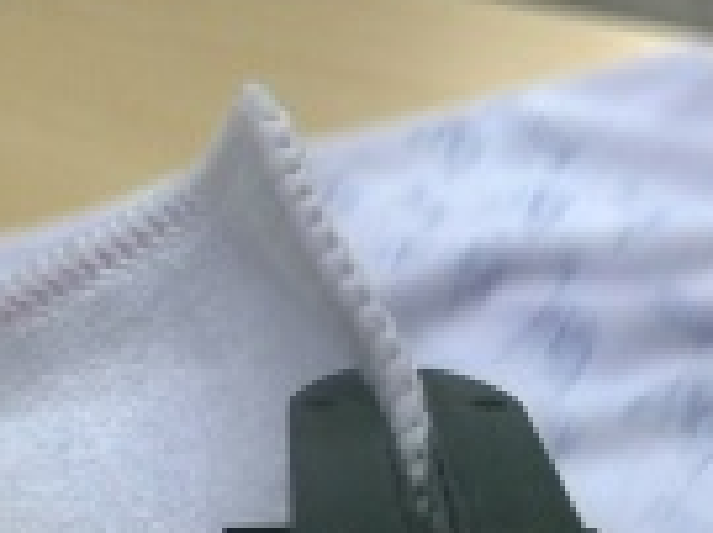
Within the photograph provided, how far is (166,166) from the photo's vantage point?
48.6cm

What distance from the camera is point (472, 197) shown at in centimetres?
43.9

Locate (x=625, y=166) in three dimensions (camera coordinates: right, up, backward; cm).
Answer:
(10.1, 3.7, -44.7)

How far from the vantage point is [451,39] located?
56.3 cm

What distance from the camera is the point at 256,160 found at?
0.145m

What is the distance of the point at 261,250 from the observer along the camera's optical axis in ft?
0.486

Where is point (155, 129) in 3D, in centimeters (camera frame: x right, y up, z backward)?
(-9.0, 6.0, -51.6)

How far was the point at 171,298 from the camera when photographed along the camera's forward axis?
0.522ft

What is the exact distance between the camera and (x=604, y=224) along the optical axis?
1.359 feet

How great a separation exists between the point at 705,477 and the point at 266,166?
20.6 cm

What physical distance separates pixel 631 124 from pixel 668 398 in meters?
0.164

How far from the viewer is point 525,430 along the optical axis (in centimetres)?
9.9

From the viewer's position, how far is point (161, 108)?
535 mm

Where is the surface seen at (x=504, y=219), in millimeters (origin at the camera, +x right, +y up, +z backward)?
(53, 16, -424)
